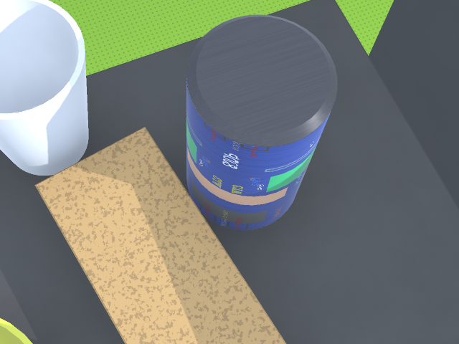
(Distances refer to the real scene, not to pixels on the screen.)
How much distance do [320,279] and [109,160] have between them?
13.6 cm

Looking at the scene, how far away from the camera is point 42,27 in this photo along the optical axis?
348 mm

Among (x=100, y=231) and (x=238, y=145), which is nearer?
(x=238, y=145)

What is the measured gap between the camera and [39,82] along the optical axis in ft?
1.281

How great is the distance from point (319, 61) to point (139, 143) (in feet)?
0.411

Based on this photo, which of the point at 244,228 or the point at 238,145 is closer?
the point at 238,145

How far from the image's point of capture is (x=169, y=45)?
1349 mm

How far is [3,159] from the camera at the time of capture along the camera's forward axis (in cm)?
39.8

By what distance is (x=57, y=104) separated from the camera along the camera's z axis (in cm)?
31.4

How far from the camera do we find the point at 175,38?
4.450 ft

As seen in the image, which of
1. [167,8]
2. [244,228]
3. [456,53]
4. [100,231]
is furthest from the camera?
[167,8]

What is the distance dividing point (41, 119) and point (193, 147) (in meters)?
0.073

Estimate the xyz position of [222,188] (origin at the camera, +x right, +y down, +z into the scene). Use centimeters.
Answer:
(-0.3, 0.8, 33.4)

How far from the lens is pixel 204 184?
0.345 m

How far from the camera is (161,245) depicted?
1.158ft

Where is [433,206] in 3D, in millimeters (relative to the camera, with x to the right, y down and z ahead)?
(122, 20, 402)

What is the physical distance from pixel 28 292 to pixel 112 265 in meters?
0.057
